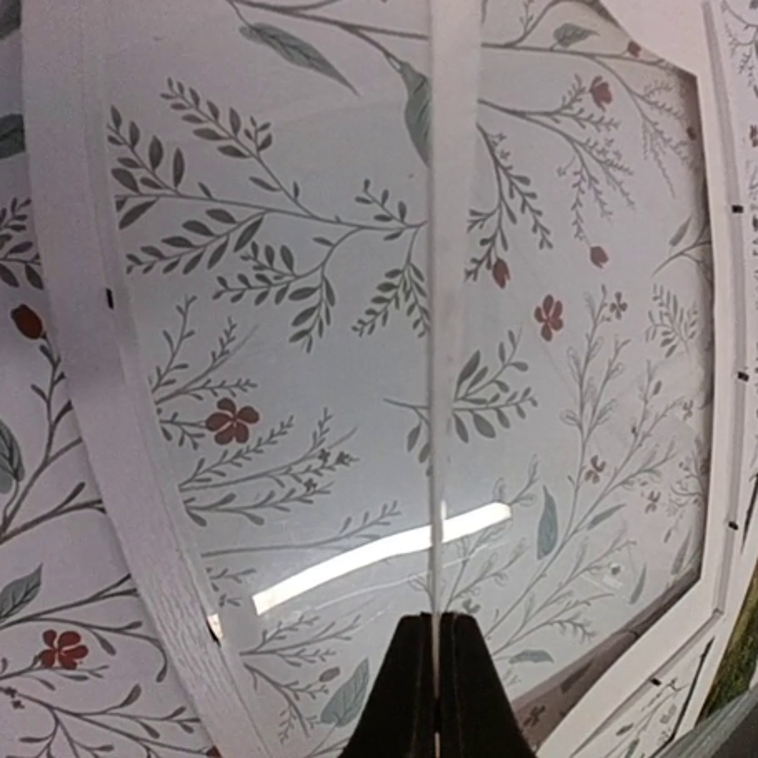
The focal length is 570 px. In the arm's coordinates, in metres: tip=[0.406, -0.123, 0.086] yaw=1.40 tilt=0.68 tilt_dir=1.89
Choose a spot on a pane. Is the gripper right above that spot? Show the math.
Pane: at (582, 408)
Going straight down, the gripper lands at: (272, 490)
Offset right in the picture ~ 0.137 m
Offset up in the picture ~ 0.004 m
Picture right, in the arm's axes = (cos(yaw), sin(yaw)) = (cos(1.40), sin(1.40)) = (0.170, 0.985)
Picture up, in the arm's axes = (-sin(yaw), cos(yaw)) = (-0.985, 0.170)
Move = offset right * picture right + offset up * picture up = 0.137 * (0.170, 0.985) + 0.004 * (-0.985, 0.170) = (0.019, 0.136) m
Target = tip + move = (0.406, -0.123) + (0.019, 0.136) = (0.425, 0.013) m
Distance to move = sqrt(0.019**2 + 0.136**2) = 0.137 m
Lined up (within 0.02 m)? 0.137 >= 0.02, so no
